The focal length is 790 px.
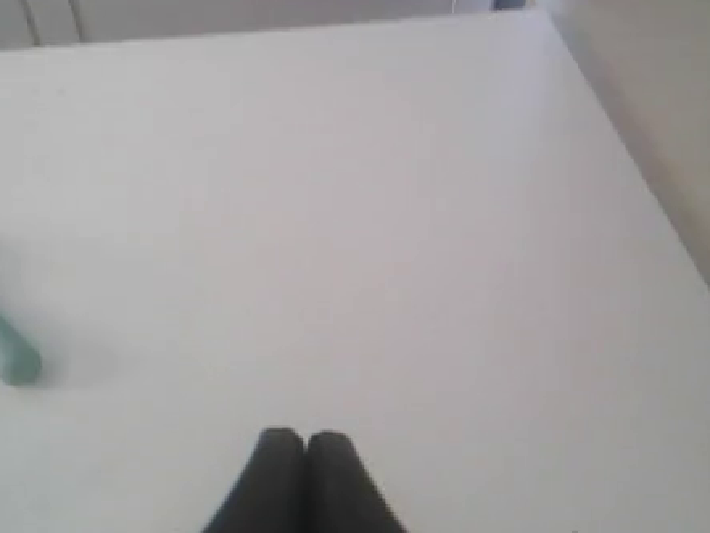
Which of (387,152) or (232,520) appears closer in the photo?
(232,520)

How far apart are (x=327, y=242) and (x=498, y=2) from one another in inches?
19.31

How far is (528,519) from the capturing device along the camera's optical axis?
38.6 cm

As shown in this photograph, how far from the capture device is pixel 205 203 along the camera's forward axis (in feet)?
1.792

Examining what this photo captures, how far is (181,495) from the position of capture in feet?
1.294

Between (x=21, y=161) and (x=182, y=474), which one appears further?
(x=21, y=161)

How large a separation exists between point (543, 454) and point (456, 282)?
4.86 inches

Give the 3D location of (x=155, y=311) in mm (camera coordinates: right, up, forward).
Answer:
(-122, -28, 478)

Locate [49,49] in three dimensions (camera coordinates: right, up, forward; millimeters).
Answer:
(-271, 192, 694)

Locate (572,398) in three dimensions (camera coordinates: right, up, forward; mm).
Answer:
(116, -71, 433)

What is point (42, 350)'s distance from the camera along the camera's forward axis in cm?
45.8

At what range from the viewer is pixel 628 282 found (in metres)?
0.489

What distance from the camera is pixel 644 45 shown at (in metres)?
0.687

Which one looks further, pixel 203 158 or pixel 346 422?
pixel 203 158

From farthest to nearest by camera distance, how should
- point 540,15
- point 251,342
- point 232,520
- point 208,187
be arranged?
point 540,15 → point 208,187 → point 251,342 → point 232,520

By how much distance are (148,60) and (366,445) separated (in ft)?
1.373

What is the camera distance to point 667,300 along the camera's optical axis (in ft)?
1.574

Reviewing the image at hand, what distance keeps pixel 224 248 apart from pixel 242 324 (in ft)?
0.220

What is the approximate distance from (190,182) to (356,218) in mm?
125

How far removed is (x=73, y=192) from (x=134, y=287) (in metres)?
0.111

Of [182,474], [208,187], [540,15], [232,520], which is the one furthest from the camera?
[540,15]

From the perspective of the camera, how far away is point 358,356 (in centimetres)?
45.4

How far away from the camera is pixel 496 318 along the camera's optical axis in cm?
47.3
